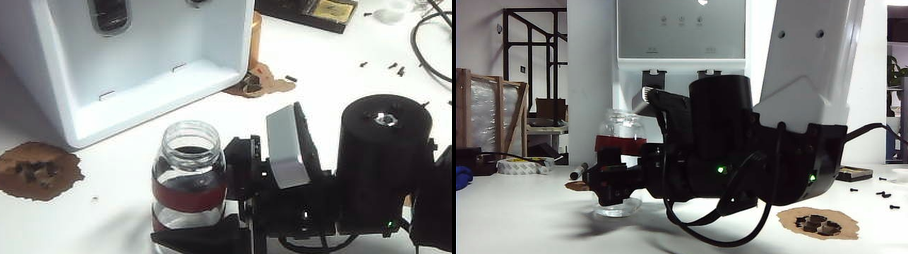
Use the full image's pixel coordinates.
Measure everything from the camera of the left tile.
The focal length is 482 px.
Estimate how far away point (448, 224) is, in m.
0.374
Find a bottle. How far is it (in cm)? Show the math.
Pixel: (189, 191)
Edge pixels: (189, 120), (189, 227)
Span in the image = 227 - 120 = 107 px
Real span: about 8.5 cm
Distance = focal length * real span / span in the image = 482 * 8.5 / 107 = 38.3 cm
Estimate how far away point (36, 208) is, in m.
0.498
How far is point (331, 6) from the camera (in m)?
0.745
